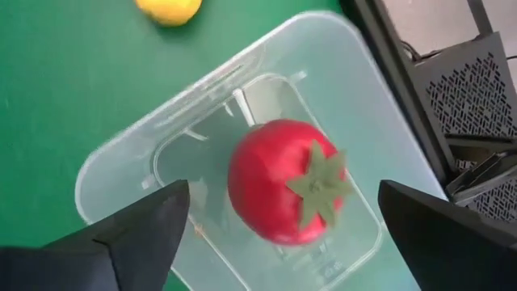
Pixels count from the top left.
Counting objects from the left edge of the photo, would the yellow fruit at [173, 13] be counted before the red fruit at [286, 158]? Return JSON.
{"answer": "yes"}
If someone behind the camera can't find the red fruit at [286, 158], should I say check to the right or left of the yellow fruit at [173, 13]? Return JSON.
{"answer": "right"}
